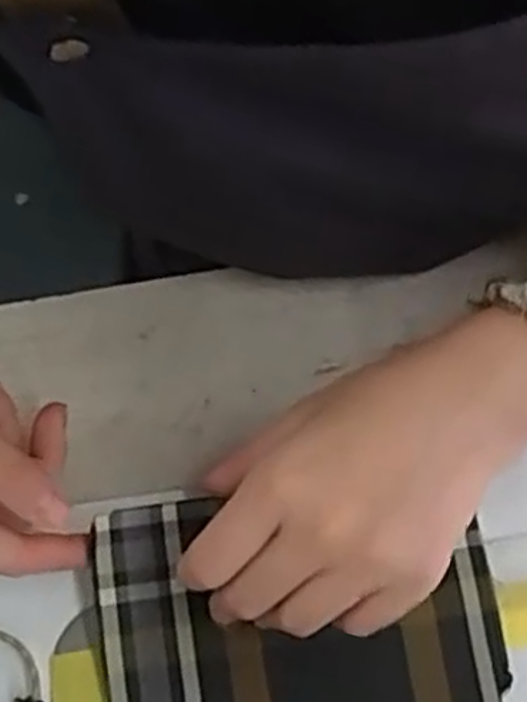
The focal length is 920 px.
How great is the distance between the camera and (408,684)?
1.128 feet

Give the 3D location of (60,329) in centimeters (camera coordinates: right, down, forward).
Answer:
(-9.2, -0.9, 42.4)

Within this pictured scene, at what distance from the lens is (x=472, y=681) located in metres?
0.34

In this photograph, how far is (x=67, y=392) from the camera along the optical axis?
418 mm

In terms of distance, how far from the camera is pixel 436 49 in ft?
0.83

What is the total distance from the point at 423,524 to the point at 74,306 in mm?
205

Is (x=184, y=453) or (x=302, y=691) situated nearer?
(x=302, y=691)

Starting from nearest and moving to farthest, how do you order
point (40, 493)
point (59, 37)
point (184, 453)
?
point (59, 37) < point (40, 493) < point (184, 453)

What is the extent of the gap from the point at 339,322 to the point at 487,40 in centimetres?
18.5

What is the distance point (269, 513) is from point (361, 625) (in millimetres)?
52

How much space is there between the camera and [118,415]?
41.4 centimetres

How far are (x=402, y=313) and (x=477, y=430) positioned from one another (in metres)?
0.12

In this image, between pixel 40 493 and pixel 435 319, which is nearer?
pixel 40 493

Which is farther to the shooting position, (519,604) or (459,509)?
(519,604)

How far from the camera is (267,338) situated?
1.365ft

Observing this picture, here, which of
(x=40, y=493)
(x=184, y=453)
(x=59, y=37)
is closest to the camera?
(x=59, y=37)

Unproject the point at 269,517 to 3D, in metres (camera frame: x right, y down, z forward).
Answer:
(0.002, 0.055, 0.300)

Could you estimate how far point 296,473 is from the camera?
0.30 meters

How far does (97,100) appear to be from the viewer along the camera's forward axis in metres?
0.31

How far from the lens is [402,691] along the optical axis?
1.126ft

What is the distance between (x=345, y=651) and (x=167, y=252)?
0.899ft

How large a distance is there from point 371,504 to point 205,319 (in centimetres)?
15.4

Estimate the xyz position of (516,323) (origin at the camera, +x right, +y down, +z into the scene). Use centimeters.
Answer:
(8.8, -0.9, 32.2)
